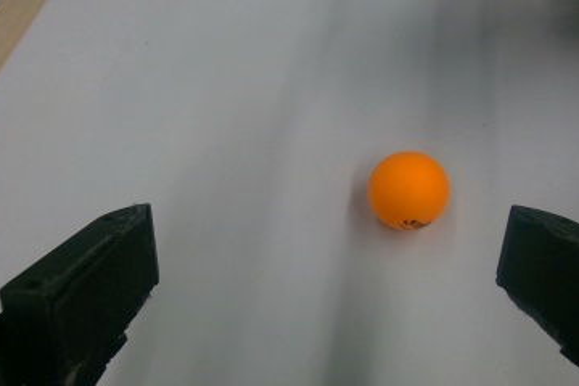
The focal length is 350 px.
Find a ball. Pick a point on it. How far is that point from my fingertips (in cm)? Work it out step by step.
Where the fingertips would meet: pixel (325, 216), depth ≈ 11.4 cm
Ball: pixel (409, 190), depth ≈ 16.4 cm
Ahead = object depth − fingertip depth = 16.4 − 11.4 = 5.0 cm
Right of the fingertips ≈ 4.4 cm
Down from the fingertips ≈ -0.9 cm
Straight-line distance = √(ahead² + right² + down²) = √(5.0² + 4.4² + (-0.9)²) = 6.7 cm
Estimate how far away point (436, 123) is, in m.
0.219
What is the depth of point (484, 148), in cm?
20.8
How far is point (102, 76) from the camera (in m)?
0.277
